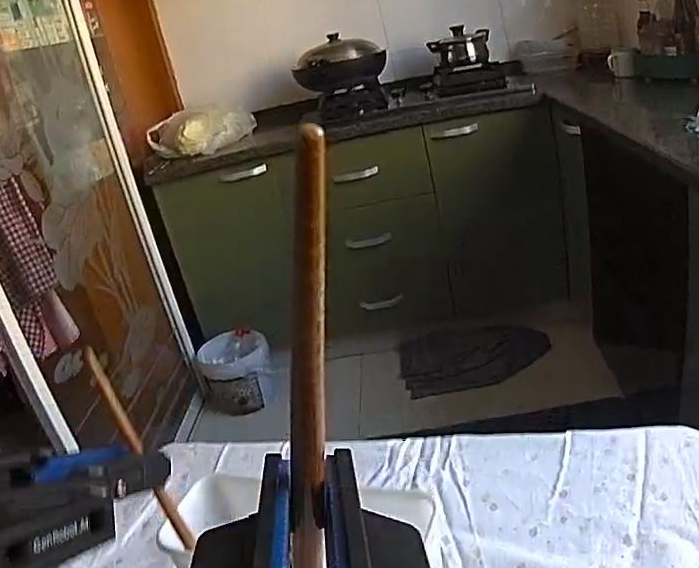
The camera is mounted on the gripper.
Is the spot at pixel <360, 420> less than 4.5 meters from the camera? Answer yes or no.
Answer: yes
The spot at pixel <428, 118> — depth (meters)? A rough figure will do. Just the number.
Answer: 1.8
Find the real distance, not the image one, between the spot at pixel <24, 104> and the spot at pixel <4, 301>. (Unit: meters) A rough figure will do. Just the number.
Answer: 0.5
